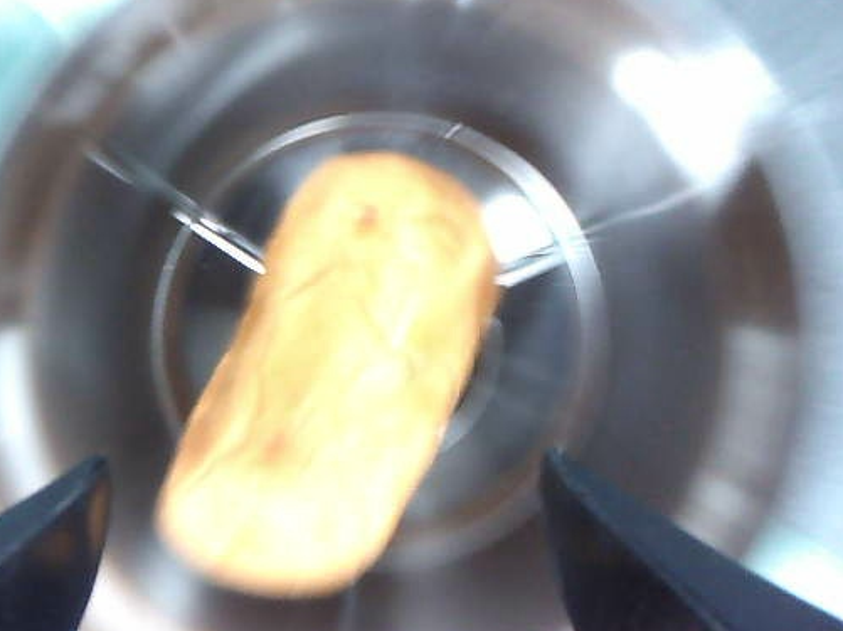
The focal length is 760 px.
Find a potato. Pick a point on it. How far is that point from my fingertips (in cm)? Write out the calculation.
Where the fingertips would meet: at (330, 479), depth: about 12.3 cm
Potato: at (308, 443), depth: about 14.1 cm
Forward = object depth - fingertip depth = 14.1 - 12.3 = 1.8 cm
Right of the fingertips: about -0.4 cm
Down from the fingertips: about -0.2 cm
Total distance = sqrt(forward^2 + right^2 + down^2) = sqrt(1.8^2 + (-0.4)^2 + (-0.2)^2) = 1.9 cm
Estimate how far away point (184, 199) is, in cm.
23.0
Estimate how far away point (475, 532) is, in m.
0.21
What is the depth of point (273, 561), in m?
0.15
